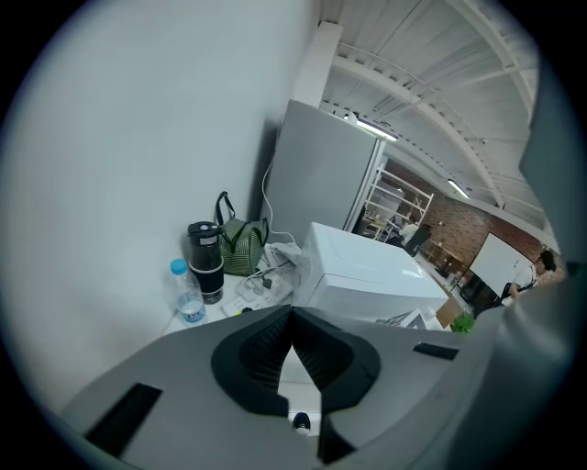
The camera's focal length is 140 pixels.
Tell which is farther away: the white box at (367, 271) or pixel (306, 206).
Pixel (306, 206)
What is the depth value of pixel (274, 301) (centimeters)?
42.3 centimeters
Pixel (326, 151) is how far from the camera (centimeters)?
62.4 centimeters
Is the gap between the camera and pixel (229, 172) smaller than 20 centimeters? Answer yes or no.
No
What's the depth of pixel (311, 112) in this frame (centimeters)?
54.7 centimeters
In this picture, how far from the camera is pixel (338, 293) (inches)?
10.4 inches
